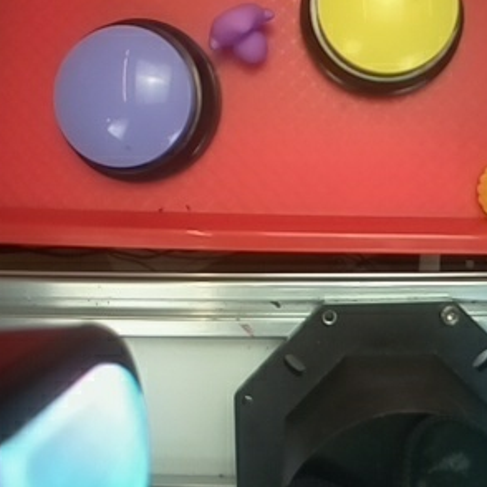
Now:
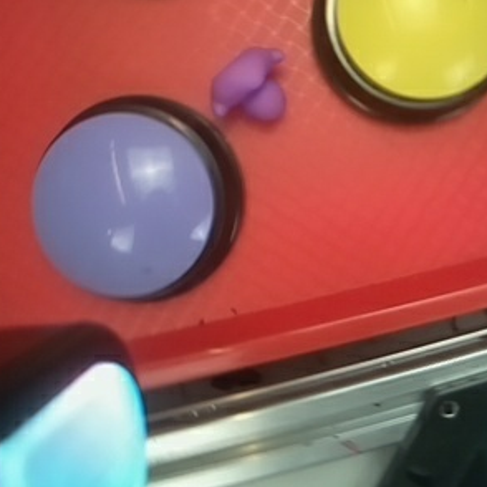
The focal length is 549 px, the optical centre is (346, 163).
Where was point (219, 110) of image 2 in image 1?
[213, 45]
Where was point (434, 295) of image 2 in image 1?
[346, 232]
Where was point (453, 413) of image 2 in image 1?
[331, 321]
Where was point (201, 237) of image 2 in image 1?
[173, 141]
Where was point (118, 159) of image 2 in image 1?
[128, 66]
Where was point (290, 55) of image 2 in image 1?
[281, 19]
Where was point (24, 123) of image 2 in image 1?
[65, 23]
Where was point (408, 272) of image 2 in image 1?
[332, 211]
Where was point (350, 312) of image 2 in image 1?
[276, 228]
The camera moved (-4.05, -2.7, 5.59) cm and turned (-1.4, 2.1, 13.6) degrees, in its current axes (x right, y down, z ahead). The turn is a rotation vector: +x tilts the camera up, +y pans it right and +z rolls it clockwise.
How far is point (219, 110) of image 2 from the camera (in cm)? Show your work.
Same point in image 1: (213, 45)
Lens distortion: small
With the camera's turn undone = (213, 45) rotated by (1.4, -2.1, -13.6) degrees = (165, 67)
Shift in x = 165 − 219 = -54 px
Pixels from centre = 165 − 346 = -181 px
Depth = (focal length × move right − pixels from centre × move ahead) ÷ shift = (549 × (-4.05) − (-181) × 5.59) ÷ (-54) = (-2223.45 − (-1011.79)) ÷ (-54) = -1211.66 ÷ (-54) = 22.4 cm
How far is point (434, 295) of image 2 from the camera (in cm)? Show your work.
Same point in image 1: (346, 232)
Lens distortion: small
With the camera's turn undone = (346, 232) rotated by (1.4, -2.1, -13.6) degrees = (341, 219)
Shift in x = 341 − 434 = -93 px
Pixels from centre = 341 − 346 = -5 px
Depth = (focal length × move right − pixels from centre × move ahead) ÷ shift = (549 × (-4.05) − (-5) × 5.59) ÷ (-93) = (-2223.45 − (-27.95)) ÷ (-93) = -2195.5 ÷ (-93) = 23.6 cm
